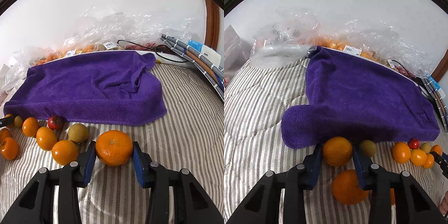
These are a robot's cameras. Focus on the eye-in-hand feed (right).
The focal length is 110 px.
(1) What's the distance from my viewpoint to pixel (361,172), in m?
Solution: I'd estimate 0.070 m.
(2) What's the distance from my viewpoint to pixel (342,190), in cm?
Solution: The camera is 8.1 cm from pixel (342,190).
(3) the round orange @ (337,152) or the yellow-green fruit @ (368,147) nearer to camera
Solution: The round orange is closest.
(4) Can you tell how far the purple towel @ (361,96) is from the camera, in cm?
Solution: Roughly 19.8 cm from the viewpoint.
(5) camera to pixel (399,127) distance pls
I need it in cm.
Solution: 13.6 cm.
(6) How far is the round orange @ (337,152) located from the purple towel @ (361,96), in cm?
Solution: Roughly 12.9 cm in a straight line.
